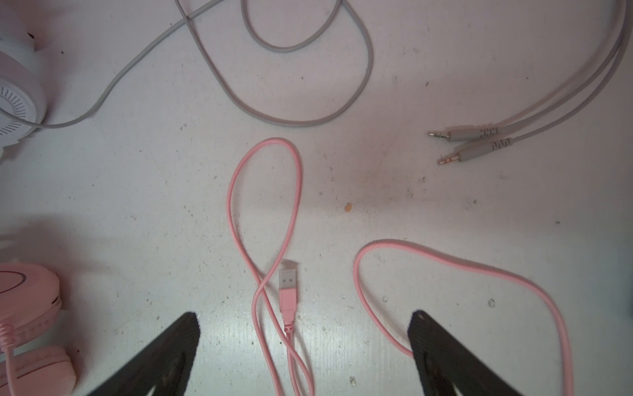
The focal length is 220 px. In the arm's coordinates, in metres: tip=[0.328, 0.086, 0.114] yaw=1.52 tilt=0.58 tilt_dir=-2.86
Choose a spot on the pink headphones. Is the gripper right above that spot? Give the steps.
Pink headphones: pixel (45, 373)
Spot straight below the gripper: (325, 267)
Error right in the image: about -0.272 m
Error up in the image: about -0.102 m
Image right, in the arm's axes = (cos(yaw), sin(yaw)) = (cos(1.52), sin(1.52)) = (0.051, 0.999)
Image up, in the arm's axes = (-sin(yaw), cos(yaw)) = (-0.999, 0.051)
Move = error right * image right + error up * image up = -0.272 * (0.051, 0.999) + (-0.102) * (-0.999, 0.051) = (0.088, -0.277) m
Goal = tip + move = (0.328, 0.086) + (0.088, -0.277) = (0.416, -0.191) m
Length of the move = sqrt(0.088^2 + (-0.277)^2) = 0.291 m
Lined up (within 0.02 m)? 0.291 >= 0.02, so no
